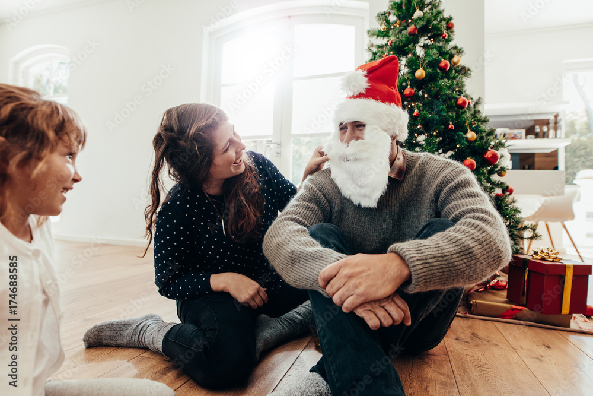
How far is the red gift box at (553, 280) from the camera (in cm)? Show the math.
Opposite edges: (507, 284), (587, 284)
True span ≈ 32.8 cm
Apparent span = 587 - 507 = 80 px
Focal length ≈ 330 px
Depth = focal length × true span / apparent span = 330 × 32.8 / 80 = 135.3 cm
